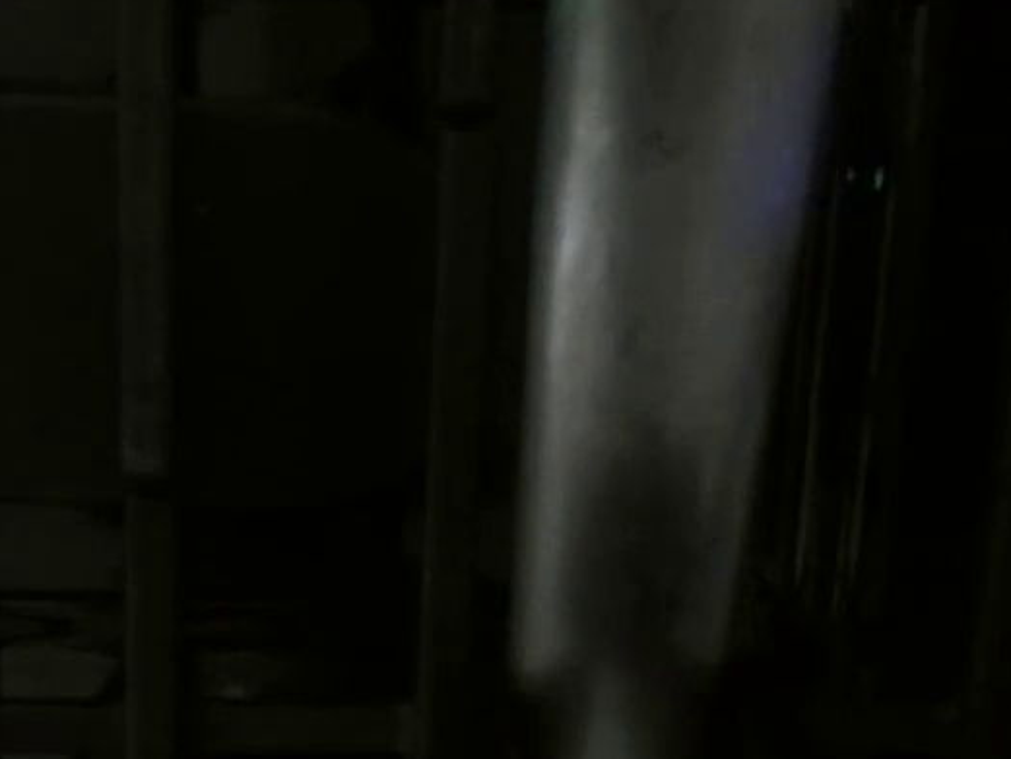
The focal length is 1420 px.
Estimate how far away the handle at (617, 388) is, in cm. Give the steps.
Actual span ≈ 2.4 cm
Endpoints: (529, 373), (768, 415)
Span in pixels = √((768 - 529)² + (415 - 373)²) = 243 px
Distance = focal length × actual span / span in pixels = 1420 × 2.4 / 243 = 14.0 cm
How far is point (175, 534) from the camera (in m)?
0.240
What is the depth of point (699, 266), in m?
0.133
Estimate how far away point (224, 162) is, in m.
0.248
